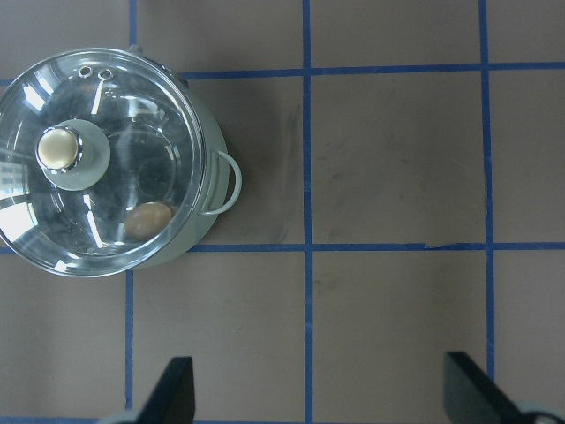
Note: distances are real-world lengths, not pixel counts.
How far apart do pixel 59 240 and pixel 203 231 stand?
0.16m

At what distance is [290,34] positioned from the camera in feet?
1.81

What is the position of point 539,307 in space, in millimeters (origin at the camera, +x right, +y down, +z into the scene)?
(328, 128, 529)

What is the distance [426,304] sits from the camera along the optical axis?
0.54 meters

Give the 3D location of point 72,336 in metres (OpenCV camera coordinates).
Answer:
(-0.296, 0.175, 0.560)

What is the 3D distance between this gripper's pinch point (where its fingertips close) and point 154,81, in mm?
367

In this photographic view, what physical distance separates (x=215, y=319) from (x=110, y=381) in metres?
0.17

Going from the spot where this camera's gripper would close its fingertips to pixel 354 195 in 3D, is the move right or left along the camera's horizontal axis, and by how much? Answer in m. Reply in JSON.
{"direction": "right", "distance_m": 0.078}

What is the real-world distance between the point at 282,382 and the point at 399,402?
0.513 ft

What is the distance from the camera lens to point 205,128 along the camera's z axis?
434mm

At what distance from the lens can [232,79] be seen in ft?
1.82

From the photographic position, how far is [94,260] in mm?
432

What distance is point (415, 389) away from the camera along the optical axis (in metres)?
0.54

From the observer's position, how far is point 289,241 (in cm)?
54.7

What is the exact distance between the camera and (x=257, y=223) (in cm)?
55.0

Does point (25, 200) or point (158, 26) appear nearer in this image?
point (25, 200)

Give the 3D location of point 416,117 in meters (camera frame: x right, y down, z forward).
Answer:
(0.170, -0.121, 0.542)

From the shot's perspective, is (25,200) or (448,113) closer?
(25,200)

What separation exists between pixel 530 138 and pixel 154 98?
475 mm

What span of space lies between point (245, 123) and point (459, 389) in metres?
0.47

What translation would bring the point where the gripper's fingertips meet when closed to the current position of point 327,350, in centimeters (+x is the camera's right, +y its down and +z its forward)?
(4.1, 12.7, 38.2)

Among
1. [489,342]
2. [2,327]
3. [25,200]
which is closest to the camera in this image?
[25,200]

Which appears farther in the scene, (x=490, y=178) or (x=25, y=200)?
(x=490, y=178)

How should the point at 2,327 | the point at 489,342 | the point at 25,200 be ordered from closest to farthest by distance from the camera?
the point at 25,200, the point at 489,342, the point at 2,327

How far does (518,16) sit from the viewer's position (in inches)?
21.16

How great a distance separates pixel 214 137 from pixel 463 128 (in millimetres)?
325

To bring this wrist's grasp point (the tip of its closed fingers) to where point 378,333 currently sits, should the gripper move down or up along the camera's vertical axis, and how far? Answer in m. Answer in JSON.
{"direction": "down", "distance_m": 0.104}
